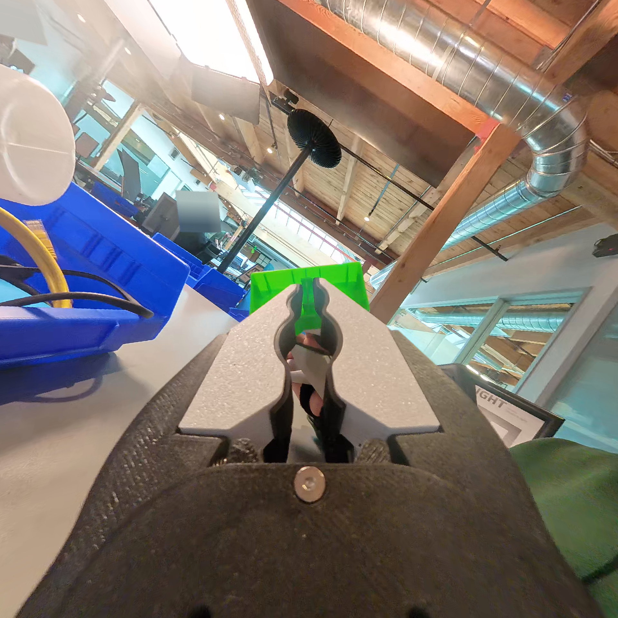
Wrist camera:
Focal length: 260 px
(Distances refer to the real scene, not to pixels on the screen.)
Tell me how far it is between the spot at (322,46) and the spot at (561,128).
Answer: 1.80 m
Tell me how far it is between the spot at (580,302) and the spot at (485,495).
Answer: 2.82 m
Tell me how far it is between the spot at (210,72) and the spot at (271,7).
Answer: 2.38 m
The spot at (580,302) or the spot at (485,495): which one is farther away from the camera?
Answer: the spot at (580,302)
